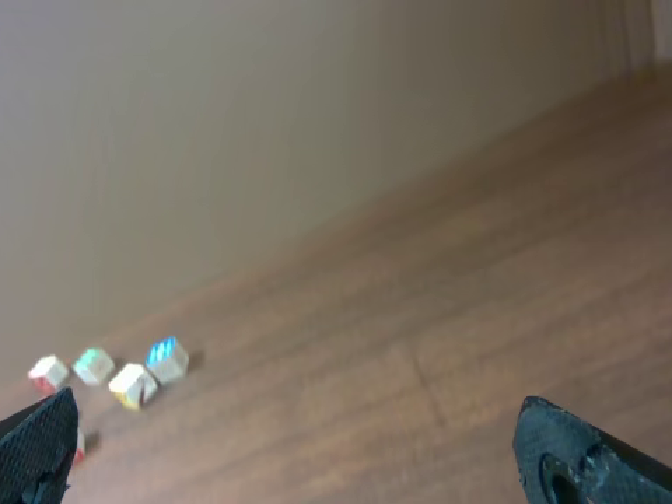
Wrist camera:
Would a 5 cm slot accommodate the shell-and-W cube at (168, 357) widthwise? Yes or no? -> yes
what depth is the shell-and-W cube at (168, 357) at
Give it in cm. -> 47
